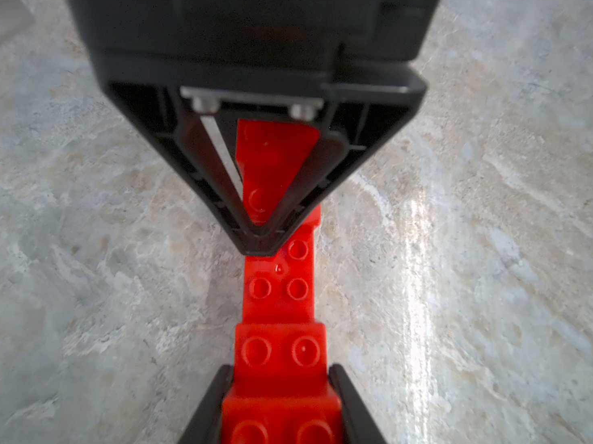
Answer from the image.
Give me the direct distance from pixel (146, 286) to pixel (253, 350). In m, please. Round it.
about 0.10 metres

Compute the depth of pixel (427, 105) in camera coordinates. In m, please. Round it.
about 0.19 metres

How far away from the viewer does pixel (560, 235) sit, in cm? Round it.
about 18 centimetres

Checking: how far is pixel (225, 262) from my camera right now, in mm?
about 158 millimetres

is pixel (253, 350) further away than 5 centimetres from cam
yes

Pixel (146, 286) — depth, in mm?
about 152 millimetres

